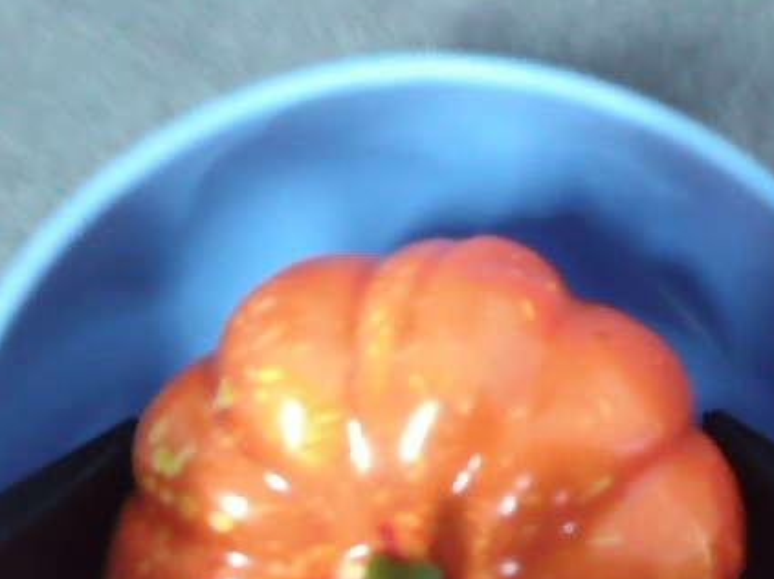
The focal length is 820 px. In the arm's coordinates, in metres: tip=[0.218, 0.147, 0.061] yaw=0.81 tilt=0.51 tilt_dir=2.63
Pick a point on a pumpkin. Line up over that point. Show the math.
Pumpkin: pixel (428, 449)
Going straight down, the gripper lands at: (430, 443)
Error right in the image: about 0.005 m
Error up in the image: about 0.005 m
Image right, in the arm's axes = (cos(yaw), sin(yaw)) = (cos(0.81), sin(0.81)) = (0.689, 0.724)
Image up, in the arm's axes = (-sin(yaw), cos(yaw)) = (-0.724, 0.689)
Move = error right * image right + error up * image up = 0.005 * (0.689, 0.724) + 0.005 * (-0.724, 0.689) = (0.000, 0.007) m
New position = tip + move = (0.218, 0.147) + (0.000, 0.007) = (0.218, 0.154) m
Length of the move = sqrt(0.000^2 + 0.007^2) = 0.007 m
Lined up before the move (within 0.02 m)? 0.007 < 0.02, so yes
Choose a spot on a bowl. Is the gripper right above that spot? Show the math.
Bowl: pixel (428, 158)
Going straight down, the gripper lands at: (430, 443)
Error right in the image: about -0.002 m
Error up in the image: about 0.045 m
Image right, in the arm's axes = (cos(yaw), sin(yaw)) = (cos(0.81), sin(0.81)) = (0.689, 0.724)
Image up, in the arm's axes = (-sin(yaw), cos(yaw)) = (-0.724, 0.689)
Move = error right * image right + error up * image up = -0.002 * (0.689, 0.724) + 0.045 * (-0.724, 0.689) = (-0.034, 0.030) m
New position = tip + move = (0.218, 0.147) + (-0.034, 0.030) = (0.184, 0.177) m
Length of the move = sqrt((-0.034)^2 + 0.030^2) = 0.045 m
Lined up (within 0.02 m)? 0.045 >= 0.02, so no
